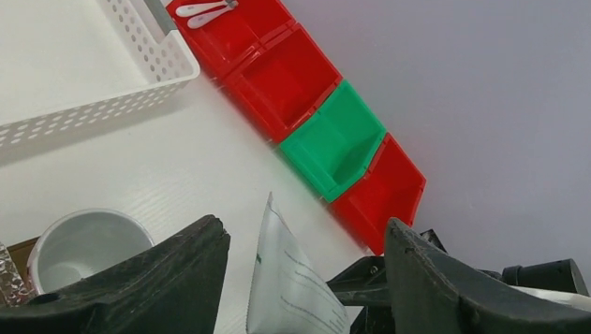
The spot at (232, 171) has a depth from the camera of 56.3 cm.
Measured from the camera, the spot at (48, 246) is 28.3 cm away.
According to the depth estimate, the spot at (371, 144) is 69.0 cm from the camera.
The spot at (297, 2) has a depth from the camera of 80.4 cm.
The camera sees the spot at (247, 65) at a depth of 58.0 cm.
